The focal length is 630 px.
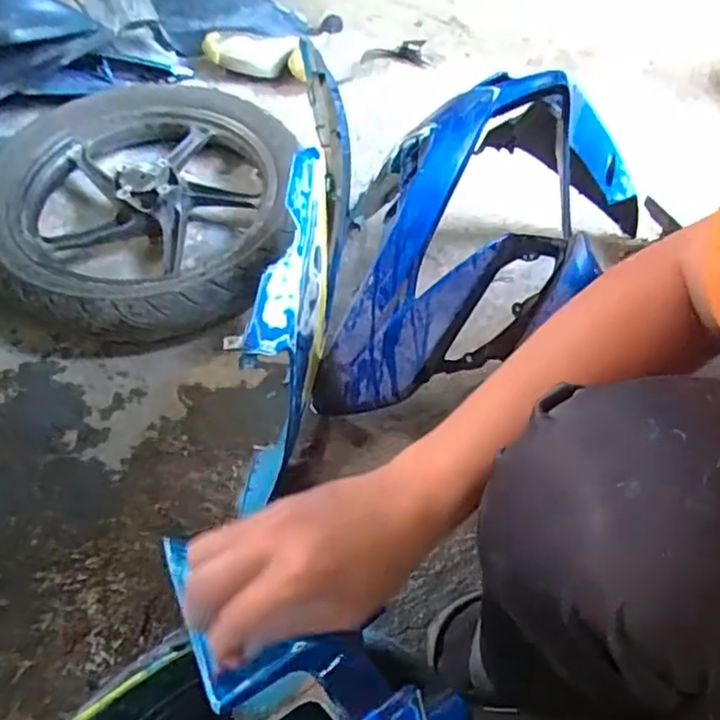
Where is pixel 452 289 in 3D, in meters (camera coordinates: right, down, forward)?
(0.101, -0.071, 0.646)

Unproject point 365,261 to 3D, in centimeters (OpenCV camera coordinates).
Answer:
(2.0, -16.2, 107.0)

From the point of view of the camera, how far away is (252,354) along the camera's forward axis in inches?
29.94

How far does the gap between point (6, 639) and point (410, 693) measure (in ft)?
1.963

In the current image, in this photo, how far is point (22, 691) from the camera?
69.9cm

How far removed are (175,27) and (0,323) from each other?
2.181ft

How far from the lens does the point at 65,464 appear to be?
2.803 feet

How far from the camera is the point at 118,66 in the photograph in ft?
4.106

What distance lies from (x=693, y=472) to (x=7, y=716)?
2.400 feet

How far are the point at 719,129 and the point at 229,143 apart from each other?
2.928ft

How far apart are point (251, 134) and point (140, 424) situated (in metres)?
0.530

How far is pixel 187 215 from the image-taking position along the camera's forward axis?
1.041 metres

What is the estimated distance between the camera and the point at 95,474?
33.16 inches

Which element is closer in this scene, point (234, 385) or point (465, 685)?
point (465, 685)

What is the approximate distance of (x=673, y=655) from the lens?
233 millimetres

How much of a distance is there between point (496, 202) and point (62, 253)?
655 millimetres

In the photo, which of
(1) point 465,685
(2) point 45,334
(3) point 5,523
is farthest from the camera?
(2) point 45,334

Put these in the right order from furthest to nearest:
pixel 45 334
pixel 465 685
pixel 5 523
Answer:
pixel 45 334, pixel 5 523, pixel 465 685

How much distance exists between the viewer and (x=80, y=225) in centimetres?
108.2

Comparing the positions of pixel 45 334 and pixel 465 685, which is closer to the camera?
pixel 465 685

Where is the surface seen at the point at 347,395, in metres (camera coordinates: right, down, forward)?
(-0.007, 0.046, 0.801)

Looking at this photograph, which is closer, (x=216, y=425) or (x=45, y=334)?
(x=216, y=425)

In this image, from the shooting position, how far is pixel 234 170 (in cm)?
114.0
